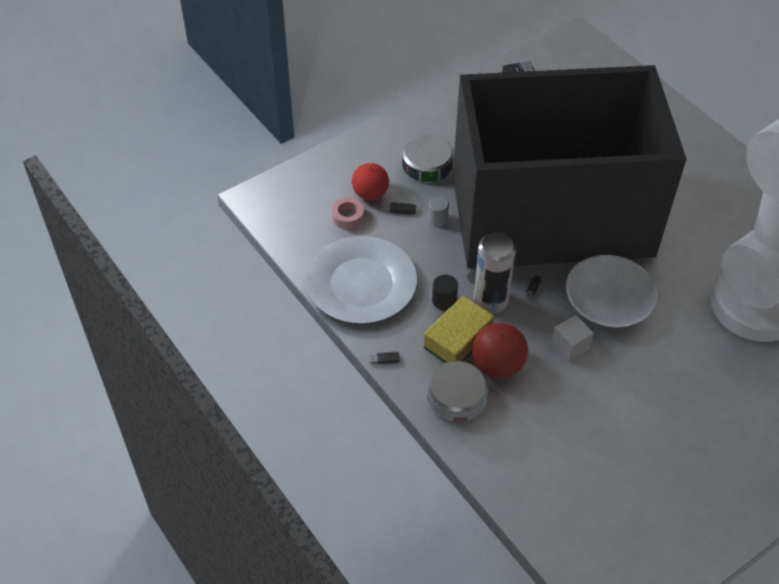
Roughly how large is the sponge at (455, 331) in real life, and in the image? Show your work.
True span ≈ 9.8 cm
Endpoints: (437, 356), (476, 304)
Apparent span = √((476 - 437)² + (356 - 304)²) = 65 px
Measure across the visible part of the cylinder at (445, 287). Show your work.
True span ≈ 5.3 cm
Endpoints: (445, 274), (445, 310)
Apparent span = 310 - 274 = 36 px
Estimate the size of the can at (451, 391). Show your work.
True span ≈ 8.3 cm
Endpoints: (427, 391), (487, 391)
Apparent span = 487 - 427 = 60 px
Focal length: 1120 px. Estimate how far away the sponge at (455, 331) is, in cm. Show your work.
Depth = focal length × true span / apparent span = 1120 × 9.8 / 65 = 168.9 cm
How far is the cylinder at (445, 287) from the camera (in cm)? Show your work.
Depth = focal length × true span / apparent span = 1120 × 5.3 / 36 = 164.9 cm
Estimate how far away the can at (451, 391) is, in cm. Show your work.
Depth = focal length × true span / apparent span = 1120 × 8.3 / 60 = 154.9 cm
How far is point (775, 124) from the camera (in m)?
1.433
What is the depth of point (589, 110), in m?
1.750
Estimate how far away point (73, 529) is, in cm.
239.0
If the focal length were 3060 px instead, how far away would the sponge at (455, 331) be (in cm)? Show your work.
Depth = focal length × true span / apparent span = 3060 × 9.8 / 65 = 461.4 cm
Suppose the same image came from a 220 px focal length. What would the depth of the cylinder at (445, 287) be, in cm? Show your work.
Depth = focal length × true span / apparent span = 220 × 5.3 / 36 = 32.4 cm
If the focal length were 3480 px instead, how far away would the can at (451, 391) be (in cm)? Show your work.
Depth = focal length × true span / apparent span = 3480 × 8.3 / 60 = 481.4 cm
